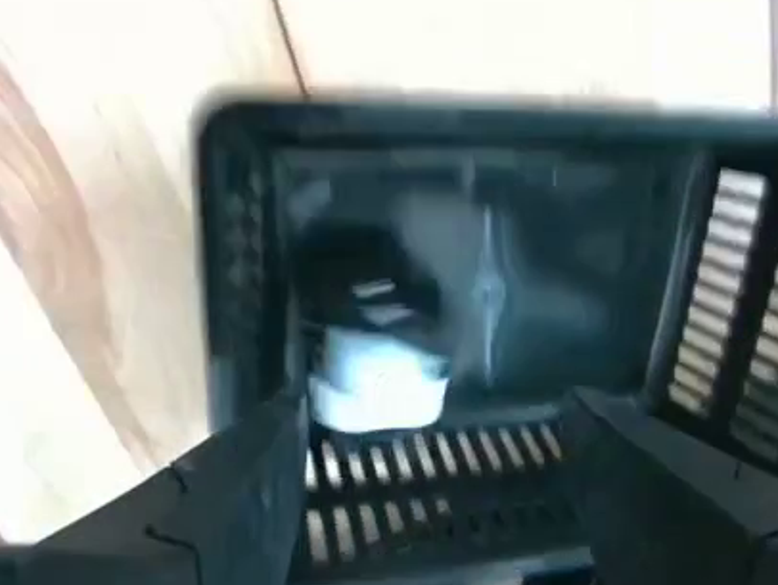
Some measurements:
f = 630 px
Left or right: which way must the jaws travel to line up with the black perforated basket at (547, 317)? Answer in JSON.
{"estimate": "right"}
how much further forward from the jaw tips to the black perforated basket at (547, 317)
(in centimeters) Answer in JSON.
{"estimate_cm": 9}
